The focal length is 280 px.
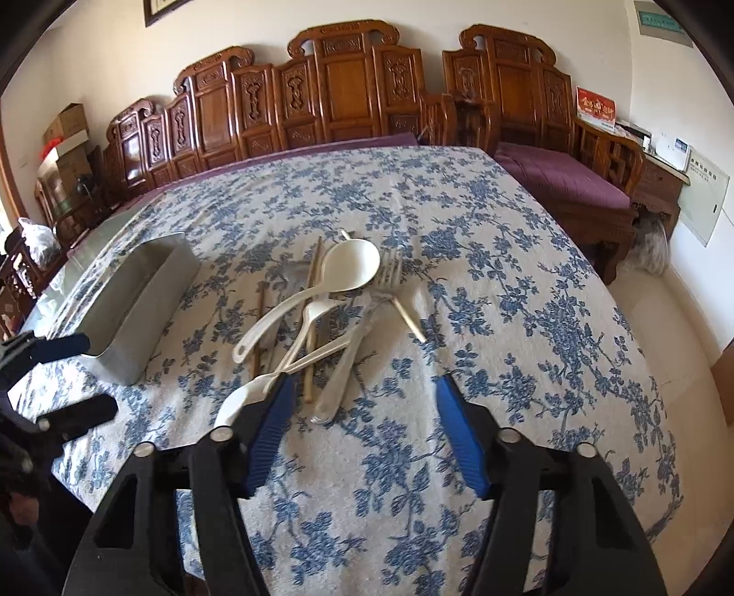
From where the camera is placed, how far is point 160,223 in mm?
508

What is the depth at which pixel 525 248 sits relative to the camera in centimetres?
30.5

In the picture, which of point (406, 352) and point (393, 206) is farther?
point (393, 206)

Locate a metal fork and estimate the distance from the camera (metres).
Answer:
(380, 284), 0.281 metres

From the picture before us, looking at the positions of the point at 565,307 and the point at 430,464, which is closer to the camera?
the point at 430,464

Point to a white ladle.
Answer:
[353, 266]

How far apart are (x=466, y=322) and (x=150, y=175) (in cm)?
192.6

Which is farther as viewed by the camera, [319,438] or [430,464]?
[319,438]

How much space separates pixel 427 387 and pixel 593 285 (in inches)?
9.59

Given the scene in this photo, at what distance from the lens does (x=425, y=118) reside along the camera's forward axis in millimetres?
958

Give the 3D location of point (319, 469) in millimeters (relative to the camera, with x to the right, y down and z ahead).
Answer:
(-30, 107, 166)

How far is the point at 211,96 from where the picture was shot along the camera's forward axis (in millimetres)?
992

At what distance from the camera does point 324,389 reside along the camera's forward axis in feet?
0.676

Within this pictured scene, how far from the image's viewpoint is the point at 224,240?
38.7 cm

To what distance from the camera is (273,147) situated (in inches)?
46.12

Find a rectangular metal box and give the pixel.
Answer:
[137,293]

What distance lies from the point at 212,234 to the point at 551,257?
50.2cm

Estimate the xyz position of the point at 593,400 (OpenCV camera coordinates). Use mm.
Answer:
(188, 74, 167)

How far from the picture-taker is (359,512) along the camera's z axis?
143 millimetres

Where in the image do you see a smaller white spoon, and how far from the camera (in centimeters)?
(317, 312), 23.4 centimeters

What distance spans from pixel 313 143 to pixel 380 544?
141.0 centimetres

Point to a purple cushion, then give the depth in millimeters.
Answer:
(564, 179), 679 millimeters
